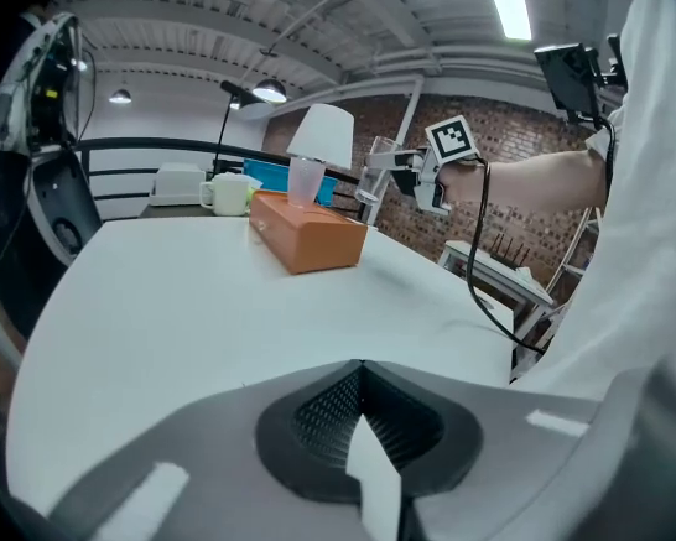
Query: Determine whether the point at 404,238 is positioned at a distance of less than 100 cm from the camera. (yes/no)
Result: No.
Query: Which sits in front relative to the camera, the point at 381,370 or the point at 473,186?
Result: point at 381,370
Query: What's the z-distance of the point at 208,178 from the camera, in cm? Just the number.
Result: 71.0
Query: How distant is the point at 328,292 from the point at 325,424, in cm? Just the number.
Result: 20.0
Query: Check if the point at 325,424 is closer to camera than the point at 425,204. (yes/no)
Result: Yes.
